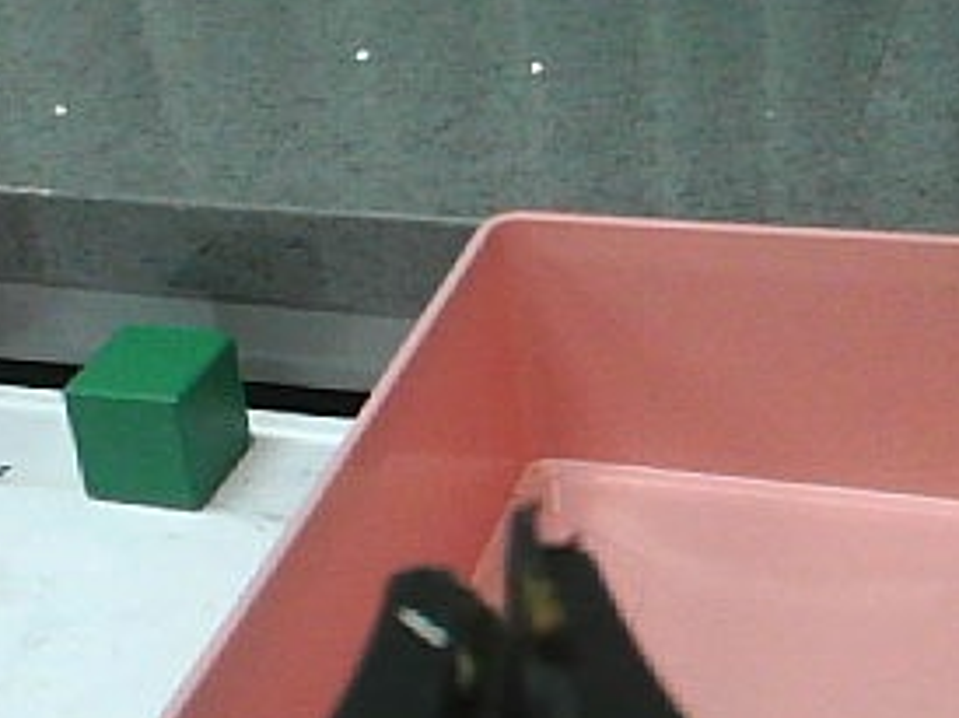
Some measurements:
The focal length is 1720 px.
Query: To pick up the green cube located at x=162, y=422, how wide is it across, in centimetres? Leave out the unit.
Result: 6.6
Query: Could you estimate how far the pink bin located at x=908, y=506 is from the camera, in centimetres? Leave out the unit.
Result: 60.2
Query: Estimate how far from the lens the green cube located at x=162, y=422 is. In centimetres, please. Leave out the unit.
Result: 62.5
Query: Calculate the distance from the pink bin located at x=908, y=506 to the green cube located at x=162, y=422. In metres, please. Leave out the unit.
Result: 0.266
